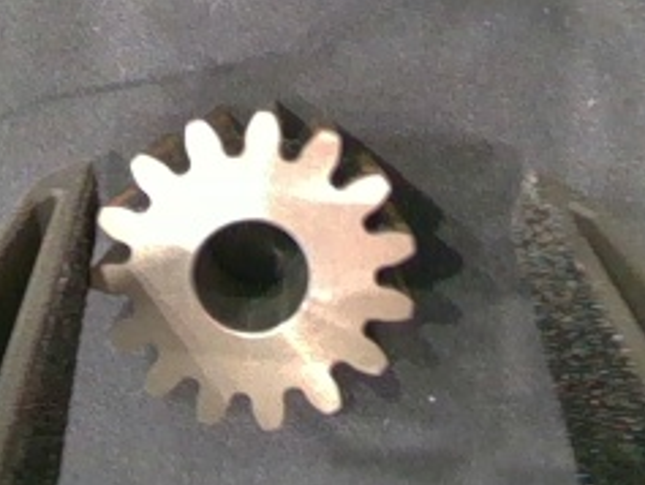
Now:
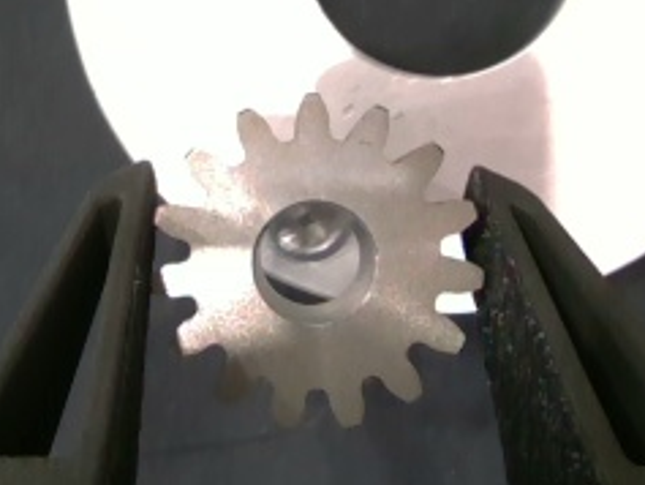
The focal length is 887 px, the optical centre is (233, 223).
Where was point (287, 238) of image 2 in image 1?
moved
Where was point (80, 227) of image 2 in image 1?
on the gripper
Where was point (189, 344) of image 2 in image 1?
on the gripper
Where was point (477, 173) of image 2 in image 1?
on the gripper
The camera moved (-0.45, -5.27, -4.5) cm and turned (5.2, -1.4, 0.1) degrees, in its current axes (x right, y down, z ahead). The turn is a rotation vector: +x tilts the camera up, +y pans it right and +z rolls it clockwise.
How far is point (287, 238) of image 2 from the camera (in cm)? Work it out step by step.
Match in image 1: it moved, so can't triangulate
Estimated depth ≈ 11.3 cm
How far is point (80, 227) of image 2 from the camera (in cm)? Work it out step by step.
Match in image 1: it moves with the camera, so can't triangulate
Estimated depth ≈ 10.4 cm
